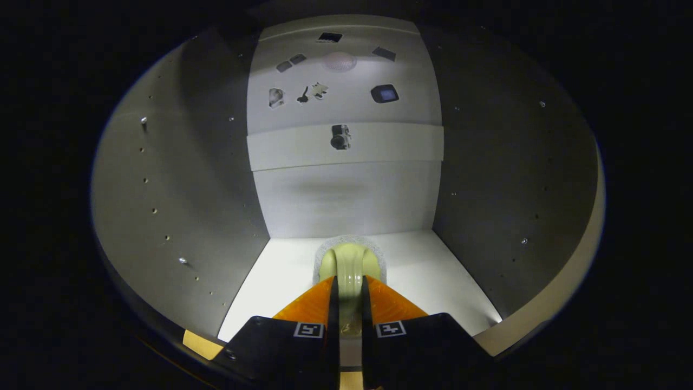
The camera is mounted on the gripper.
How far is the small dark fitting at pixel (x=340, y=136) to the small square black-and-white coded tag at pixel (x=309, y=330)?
It comes to 0.277 m.
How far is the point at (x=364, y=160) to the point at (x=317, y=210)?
It comes to 0.131 m.
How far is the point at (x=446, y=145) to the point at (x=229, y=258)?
It comes to 0.398 m.
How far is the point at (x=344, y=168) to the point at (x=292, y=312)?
It comes to 0.248 m.
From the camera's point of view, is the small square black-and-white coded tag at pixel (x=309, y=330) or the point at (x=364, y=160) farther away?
That's the point at (x=364, y=160).
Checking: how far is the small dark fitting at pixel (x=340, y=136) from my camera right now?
Close to 0.264 m.
